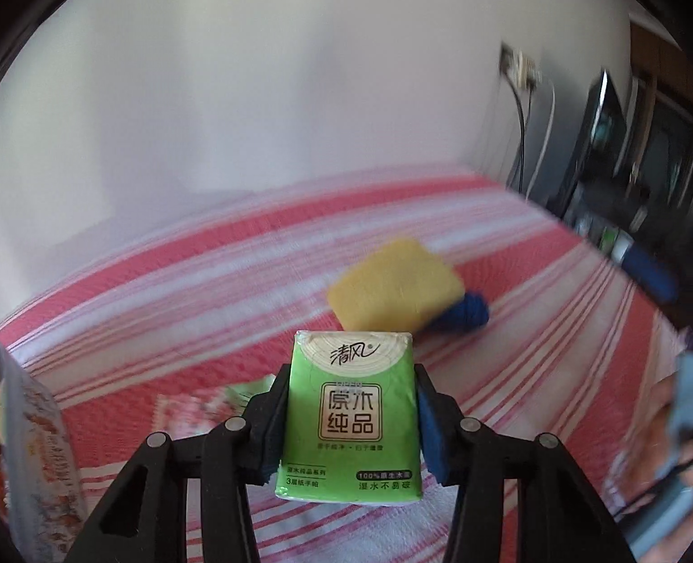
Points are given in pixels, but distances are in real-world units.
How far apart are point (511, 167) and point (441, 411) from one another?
786mm

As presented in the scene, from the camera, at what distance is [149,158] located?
242mm

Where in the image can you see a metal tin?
[41,439]

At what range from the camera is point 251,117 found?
283 millimetres

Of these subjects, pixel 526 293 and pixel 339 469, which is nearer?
pixel 339 469

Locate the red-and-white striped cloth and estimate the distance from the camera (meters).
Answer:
[549, 349], 0.158 meters

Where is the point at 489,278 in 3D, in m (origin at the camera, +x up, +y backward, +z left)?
(0.004, -0.216, -0.121)

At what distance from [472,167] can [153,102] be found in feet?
2.005

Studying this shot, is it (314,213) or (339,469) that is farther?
(314,213)

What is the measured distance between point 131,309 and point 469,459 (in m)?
0.230

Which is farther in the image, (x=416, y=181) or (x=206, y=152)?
(x=416, y=181)

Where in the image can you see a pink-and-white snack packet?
(194, 408)

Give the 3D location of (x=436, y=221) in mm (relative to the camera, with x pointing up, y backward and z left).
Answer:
(64, -282, -96)

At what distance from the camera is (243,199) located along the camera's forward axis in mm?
303

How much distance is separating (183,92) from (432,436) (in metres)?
0.363

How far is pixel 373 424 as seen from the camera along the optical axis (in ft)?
0.288

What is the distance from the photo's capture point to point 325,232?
0.824 ft

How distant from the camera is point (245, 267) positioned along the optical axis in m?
0.210

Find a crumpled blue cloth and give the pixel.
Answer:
(464, 311)

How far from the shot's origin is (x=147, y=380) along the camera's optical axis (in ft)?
0.420

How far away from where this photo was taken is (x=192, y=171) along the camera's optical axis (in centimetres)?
28.4

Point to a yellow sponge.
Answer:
[394,290]

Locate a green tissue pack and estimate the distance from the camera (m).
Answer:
(349, 416), 0.090 m
